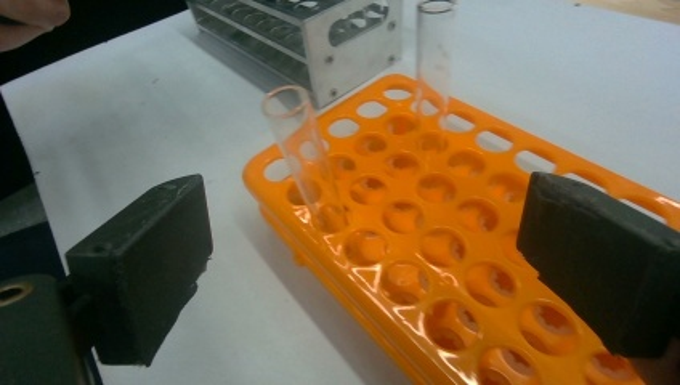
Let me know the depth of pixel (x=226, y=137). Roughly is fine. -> Estimated at 29 cm.
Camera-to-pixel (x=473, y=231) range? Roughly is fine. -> Pixel (x=473, y=231) sits about 15 cm away.
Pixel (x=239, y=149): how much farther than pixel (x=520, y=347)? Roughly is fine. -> About 16 cm.
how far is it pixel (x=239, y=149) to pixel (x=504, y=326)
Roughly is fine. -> Looks like 22 cm.
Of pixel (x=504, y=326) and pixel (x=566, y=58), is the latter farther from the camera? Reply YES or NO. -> YES
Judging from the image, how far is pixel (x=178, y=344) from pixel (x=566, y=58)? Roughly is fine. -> Straight line: 36 cm.
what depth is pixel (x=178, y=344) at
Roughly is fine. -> It's about 18 cm away.
